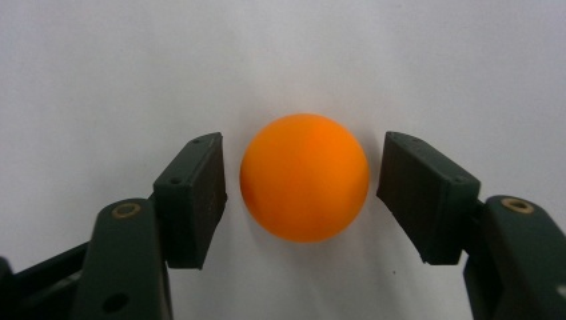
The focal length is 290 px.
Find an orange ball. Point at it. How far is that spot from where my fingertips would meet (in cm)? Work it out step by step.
Where the fingertips would meet: pixel (305, 176), depth ≈ 11.2 cm
Orange ball: pixel (305, 168), depth ≈ 8.1 cm
Ahead = object depth − fingertip depth = 8.1 − 11.2 = -3.1 cm
Right of the fingertips ≈ -0.3 cm
Down from the fingertips ≈ -0.4 cm
Straight-line distance = √(ahead² + right² + down²) = √((-3.1)² + (-0.3)² + (-0.4)²) = 3.1 cm
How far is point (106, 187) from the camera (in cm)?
11.4
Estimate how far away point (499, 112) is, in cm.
11.0
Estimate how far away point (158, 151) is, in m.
0.113
